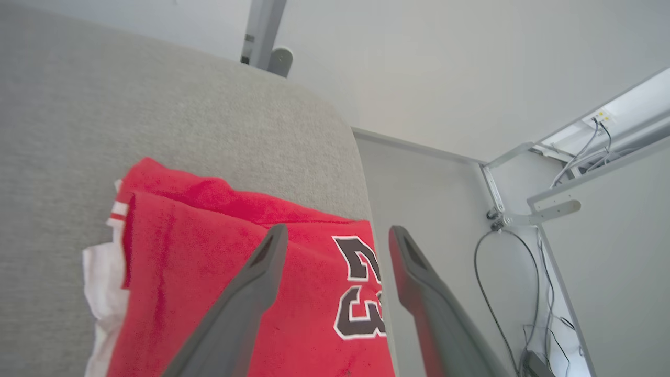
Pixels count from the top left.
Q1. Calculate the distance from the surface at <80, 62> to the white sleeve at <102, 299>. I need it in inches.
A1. 7.9 inches

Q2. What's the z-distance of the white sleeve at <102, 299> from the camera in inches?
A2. 5.6 inches

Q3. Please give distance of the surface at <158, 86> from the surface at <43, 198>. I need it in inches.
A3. 5.1 inches

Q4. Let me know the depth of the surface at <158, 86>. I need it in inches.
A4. 9.2 inches

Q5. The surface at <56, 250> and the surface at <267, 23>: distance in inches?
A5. 17.7 inches

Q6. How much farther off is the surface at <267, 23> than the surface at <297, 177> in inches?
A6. 7.4 inches

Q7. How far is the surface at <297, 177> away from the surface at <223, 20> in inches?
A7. 12.2 inches

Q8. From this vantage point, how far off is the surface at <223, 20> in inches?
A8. 15.5 inches

